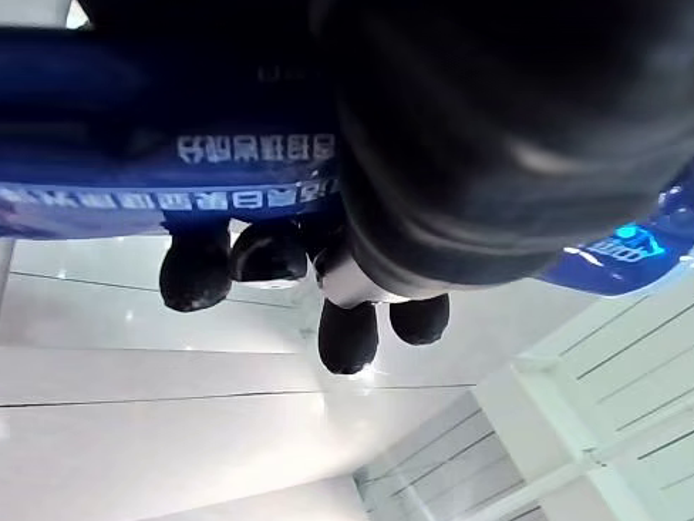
The spot at pixel (406, 202) has a depth from the camera of sixty-nine millimetres.
Measured from the camera, the spot at pixel (460, 188) is sixty-three millimetres away.
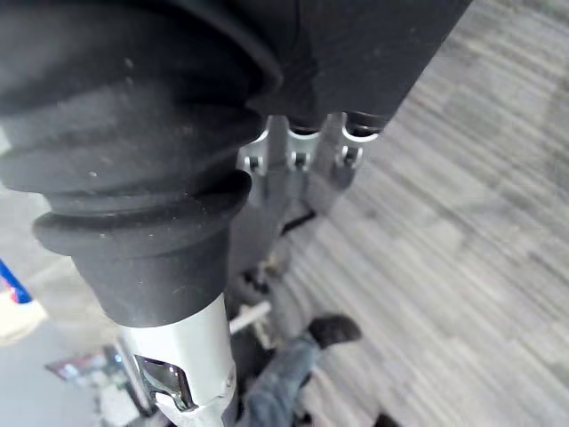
The spot at pixel (292, 41) has a depth from the camera of fifty-three millimetres.
Measured from the camera, the spot at pixel (314, 286) is one thousand one hundred four millimetres away.
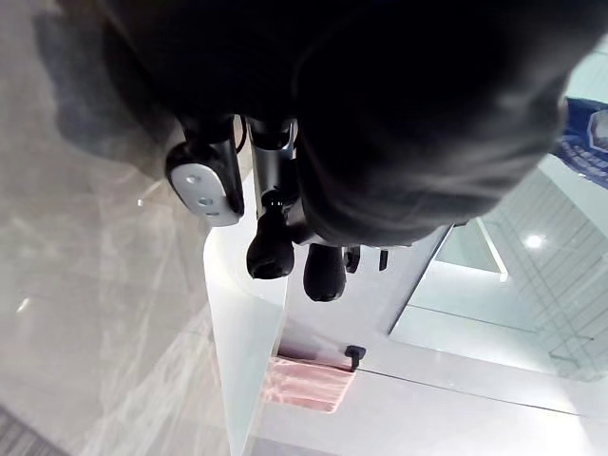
The spot at pixel (151, 433) has a depth from the camera of one hundred thirteen millimetres.
Measured from the camera, the spot at pixel (397, 189) is sixty millimetres away.
